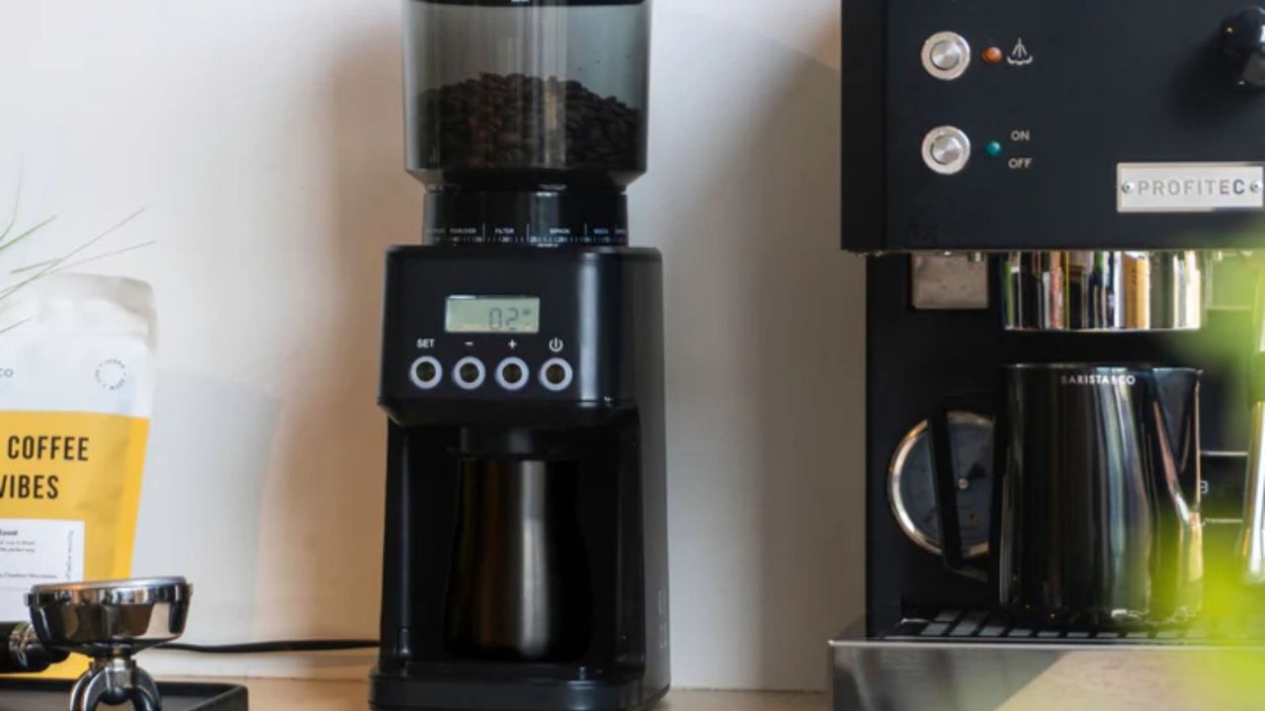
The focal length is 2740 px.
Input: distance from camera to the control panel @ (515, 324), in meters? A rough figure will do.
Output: 1.3m from the camera.
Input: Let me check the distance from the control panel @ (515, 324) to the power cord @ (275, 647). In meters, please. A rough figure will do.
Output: Around 0.3m, point to point.
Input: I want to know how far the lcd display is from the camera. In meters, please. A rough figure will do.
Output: Estimated at 1.3m.
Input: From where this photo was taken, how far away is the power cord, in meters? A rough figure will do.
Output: Maybe 1.5m.
